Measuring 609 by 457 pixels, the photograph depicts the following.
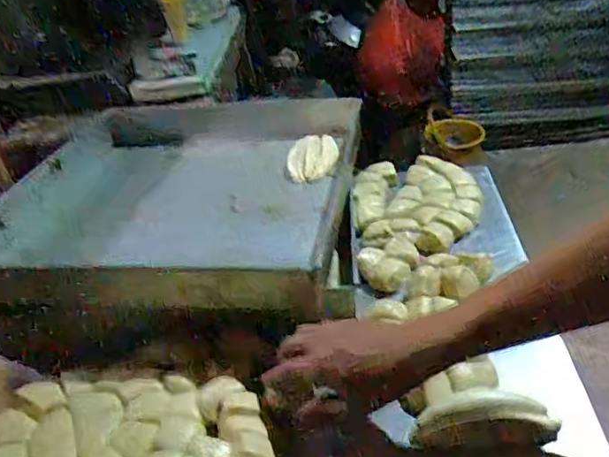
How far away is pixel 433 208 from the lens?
31.35 inches

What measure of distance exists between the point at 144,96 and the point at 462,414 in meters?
0.605

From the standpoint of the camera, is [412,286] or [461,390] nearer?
[461,390]

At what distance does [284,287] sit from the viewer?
24.44 inches

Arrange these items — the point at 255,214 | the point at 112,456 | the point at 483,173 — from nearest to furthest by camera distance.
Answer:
1. the point at 112,456
2. the point at 255,214
3. the point at 483,173

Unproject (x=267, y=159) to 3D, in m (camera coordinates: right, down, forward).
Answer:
(-0.059, -0.112, 0.918)

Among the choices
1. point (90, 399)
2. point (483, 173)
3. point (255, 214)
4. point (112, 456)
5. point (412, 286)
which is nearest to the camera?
point (112, 456)

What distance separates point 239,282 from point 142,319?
4.30 inches

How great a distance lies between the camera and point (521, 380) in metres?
0.528

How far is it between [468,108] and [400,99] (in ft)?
0.359

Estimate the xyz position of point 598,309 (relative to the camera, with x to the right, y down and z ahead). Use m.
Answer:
(0.233, 0.064, 0.434)

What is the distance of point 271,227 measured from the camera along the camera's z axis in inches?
30.83

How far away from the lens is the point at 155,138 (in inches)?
36.48

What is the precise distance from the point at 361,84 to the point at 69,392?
0.541 meters

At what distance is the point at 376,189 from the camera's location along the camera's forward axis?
85.8 cm

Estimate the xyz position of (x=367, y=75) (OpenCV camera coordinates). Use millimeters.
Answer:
(89, -215, 789)

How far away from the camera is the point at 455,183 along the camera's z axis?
0.860 metres

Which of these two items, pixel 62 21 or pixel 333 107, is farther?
pixel 333 107

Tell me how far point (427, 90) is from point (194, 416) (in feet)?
1.875

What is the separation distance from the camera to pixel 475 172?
91.4 cm

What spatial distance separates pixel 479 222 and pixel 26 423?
23.17 inches

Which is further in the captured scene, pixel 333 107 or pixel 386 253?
pixel 333 107

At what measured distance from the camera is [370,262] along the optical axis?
2.318 ft
